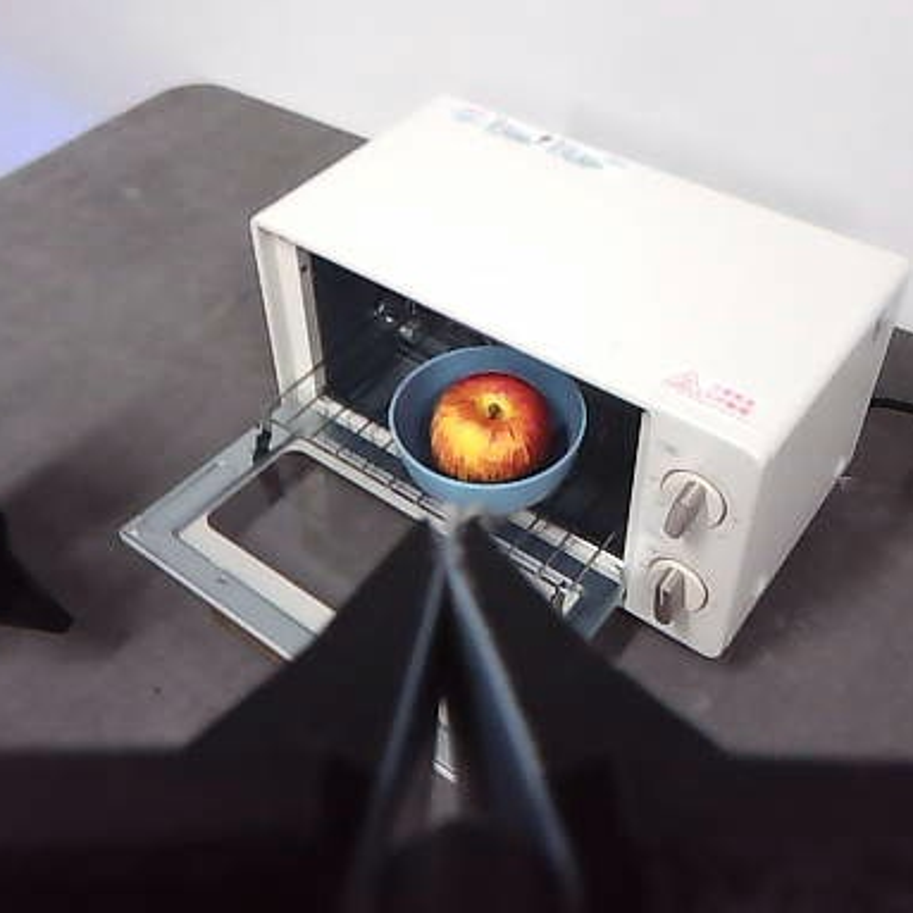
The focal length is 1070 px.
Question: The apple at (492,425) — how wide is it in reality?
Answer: 0.072 m

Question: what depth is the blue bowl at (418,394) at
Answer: 0.673 m

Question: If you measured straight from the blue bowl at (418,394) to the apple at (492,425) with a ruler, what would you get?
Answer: 0.065 m

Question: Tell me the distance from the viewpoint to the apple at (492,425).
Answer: 0.629 m

